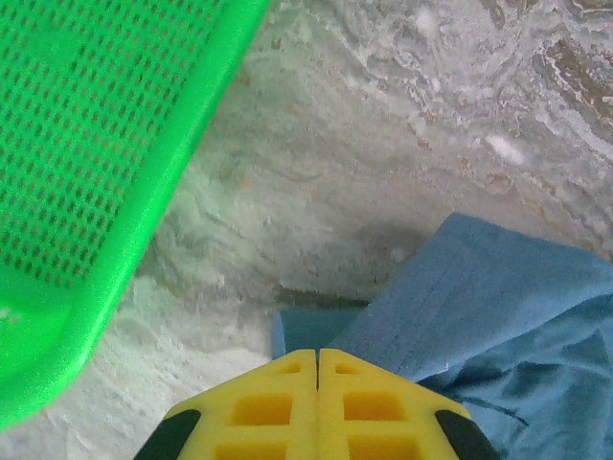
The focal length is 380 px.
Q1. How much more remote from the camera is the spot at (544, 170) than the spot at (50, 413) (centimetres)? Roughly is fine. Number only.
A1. 4

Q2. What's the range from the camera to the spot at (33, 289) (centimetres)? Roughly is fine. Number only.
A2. 24

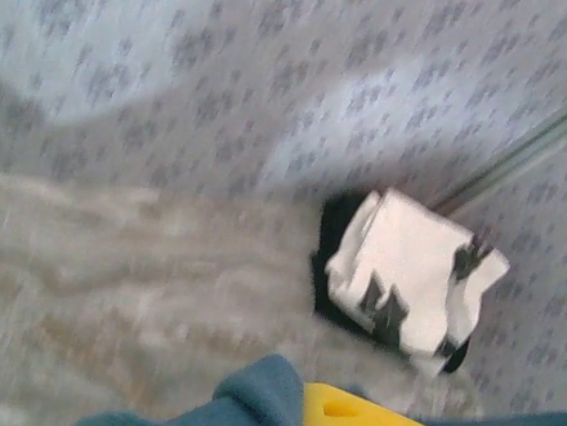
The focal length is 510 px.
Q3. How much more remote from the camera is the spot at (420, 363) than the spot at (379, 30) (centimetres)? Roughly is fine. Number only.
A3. 19

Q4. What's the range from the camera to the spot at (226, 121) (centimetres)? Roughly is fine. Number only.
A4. 58

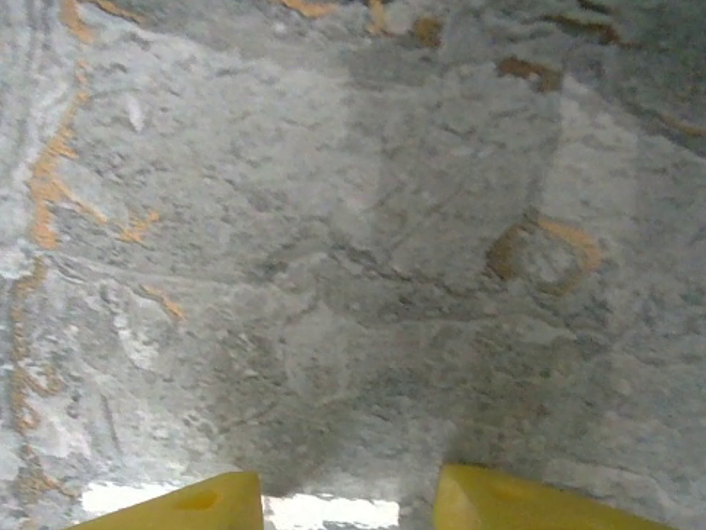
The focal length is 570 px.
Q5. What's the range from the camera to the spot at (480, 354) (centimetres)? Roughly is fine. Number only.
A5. 8

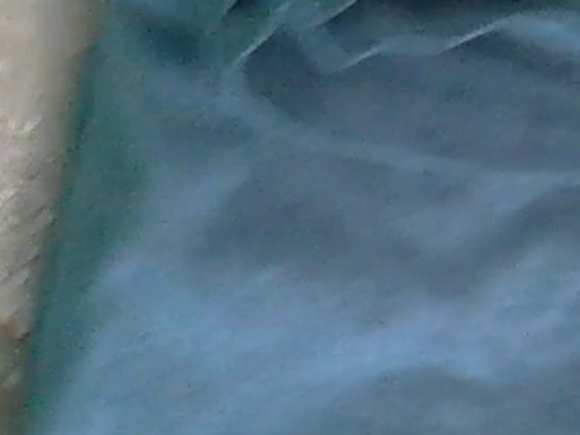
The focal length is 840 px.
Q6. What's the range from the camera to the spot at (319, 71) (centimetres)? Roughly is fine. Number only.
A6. 18

